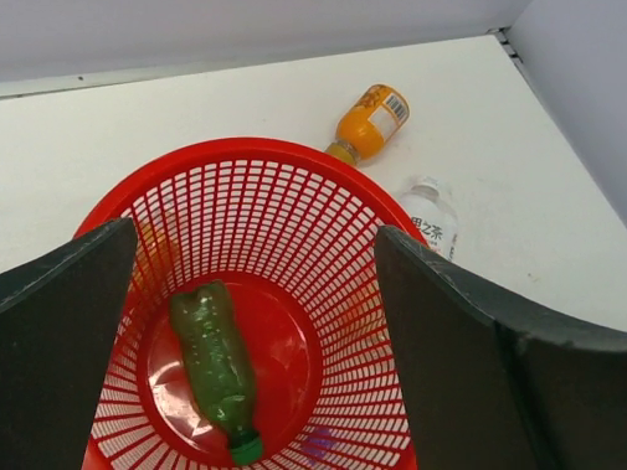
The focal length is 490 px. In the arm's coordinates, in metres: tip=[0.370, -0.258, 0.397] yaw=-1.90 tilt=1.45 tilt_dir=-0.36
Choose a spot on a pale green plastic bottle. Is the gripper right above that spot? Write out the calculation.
Pale green plastic bottle: at (220, 373)
Going straight down, the gripper lands at: (189, 391)
Gap right in the image ≈ 0.024 m
Gap up in the image ≈ 0.011 m
Image right, in the arm's axes = (cos(yaw), sin(yaw)) = (cos(-1.90), sin(-1.90)) = (-0.323, -0.946)
Image up, in the arm's axes = (-sin(yaw), cos(yaw)) = (0.946, -0.323)
Move = gap right · image right + gap up · image up = 0.024 · (-0.323, -0.946) + 0.011 · (0.946, -0.323) = (0.003, -0.026) m
Target = tip + move = (0.370, -0.258) + (0.003, -0.026) = (0.373, -0.284) m
Distance to move = √(0.003² + (-0.026)²) = 0.026 m
Lined up (within 0.02 m)? 0.026 ≥ 0.02, so no
